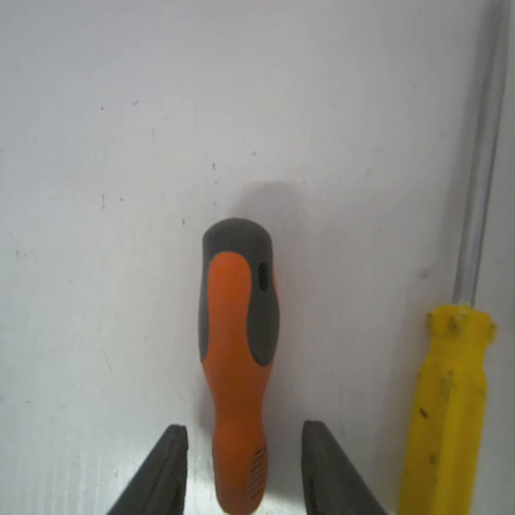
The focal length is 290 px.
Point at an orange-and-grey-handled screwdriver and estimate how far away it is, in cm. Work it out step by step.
Location: (237, 294)
Edges: (202, 365), (271, 368)
Size in the image = √((271 − 202)² + (368 − 365)²) = 69 px
True size ≈ 2.1 cm
Distance from the camera = focal length × true size ÷ size in the image = 290 × 2.1 ÷ 69 = 8.8 cm
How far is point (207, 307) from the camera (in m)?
0.087
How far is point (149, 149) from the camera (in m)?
0.117
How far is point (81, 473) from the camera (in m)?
0.118
